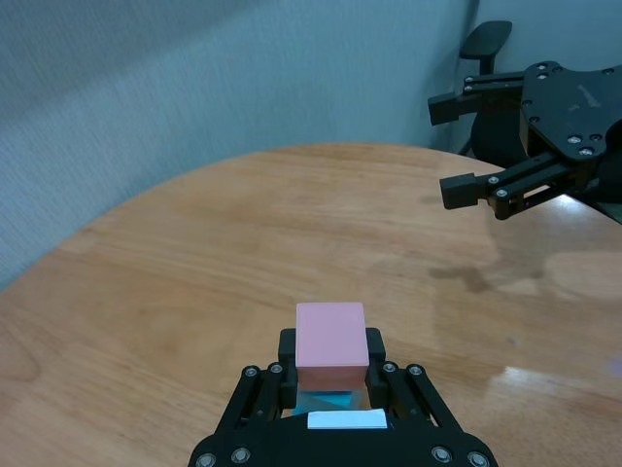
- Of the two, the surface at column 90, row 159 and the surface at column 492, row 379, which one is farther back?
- The surface at column 90, row 159.
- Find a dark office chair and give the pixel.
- column 486, row 40
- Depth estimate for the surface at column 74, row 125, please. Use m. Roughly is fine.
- 0.37 metres.
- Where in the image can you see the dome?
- I'd need a view that shows the dome, and this one doesn't.
